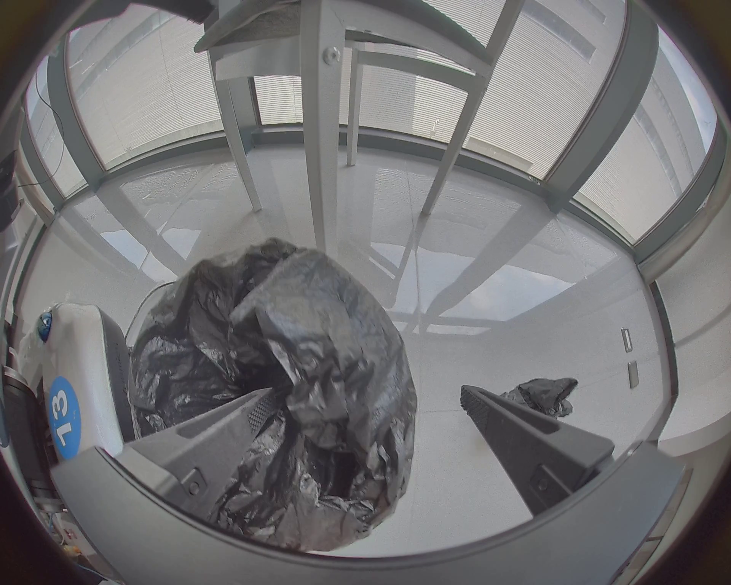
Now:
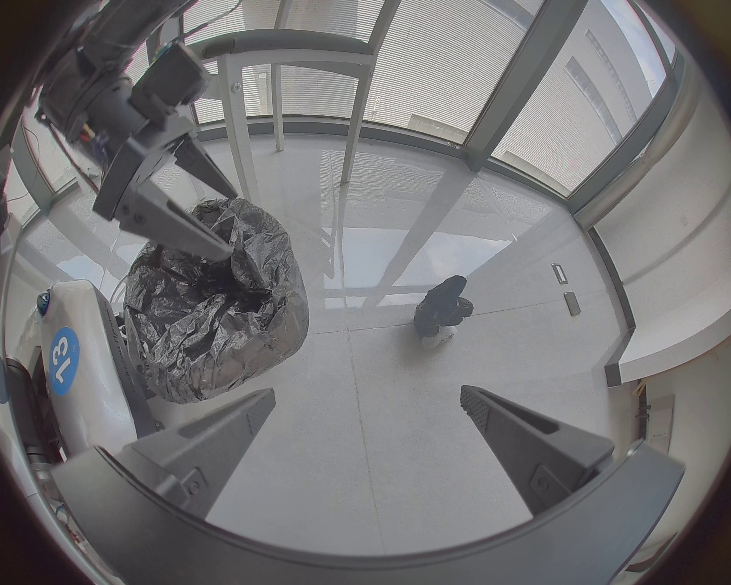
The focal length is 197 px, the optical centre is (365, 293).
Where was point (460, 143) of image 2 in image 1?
[541, 179]
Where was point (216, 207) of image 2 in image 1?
[279, 260]
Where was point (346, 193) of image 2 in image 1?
[428, 228]
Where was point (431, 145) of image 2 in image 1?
[513, 178]
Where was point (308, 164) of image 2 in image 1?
[384, 185]
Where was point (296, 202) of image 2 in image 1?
[370, 232]
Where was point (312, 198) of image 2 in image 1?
[389, 230]
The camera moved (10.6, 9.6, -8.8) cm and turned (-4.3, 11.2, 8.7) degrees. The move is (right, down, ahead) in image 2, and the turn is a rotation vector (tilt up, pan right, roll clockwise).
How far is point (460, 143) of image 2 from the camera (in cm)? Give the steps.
Same point in image 1: (541, 179)
Lens distortion: too large to triangulate
Depth by eye ≈ 90.5 cm
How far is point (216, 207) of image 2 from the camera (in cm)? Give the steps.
Same point in image 1: (279, 260)
Lens distortion: too large to triangulate
Depth by eye ≈ 22.2 cm
